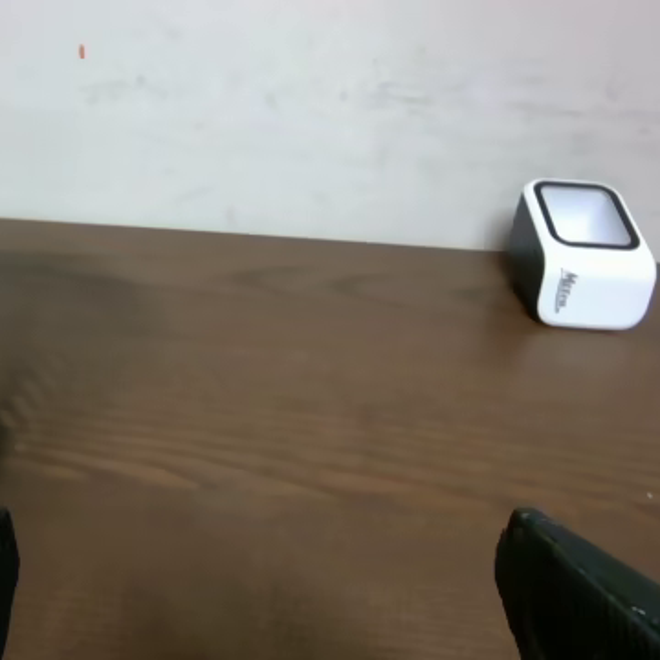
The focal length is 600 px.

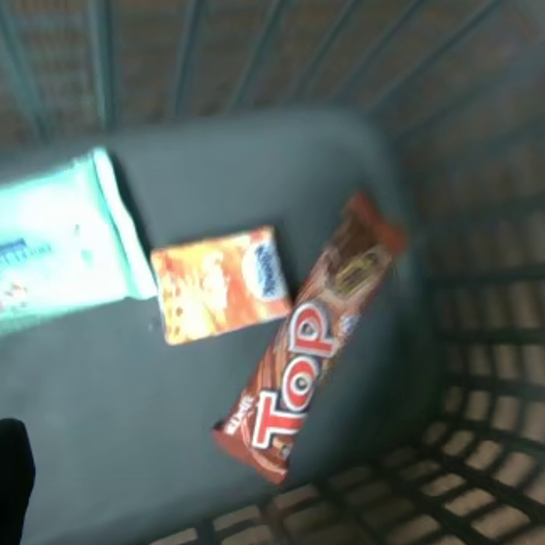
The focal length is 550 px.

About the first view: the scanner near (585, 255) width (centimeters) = 12
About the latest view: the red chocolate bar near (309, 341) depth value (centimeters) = 34
